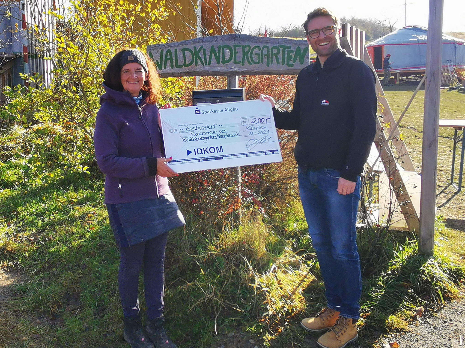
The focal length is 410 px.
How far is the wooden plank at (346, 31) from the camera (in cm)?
379.9
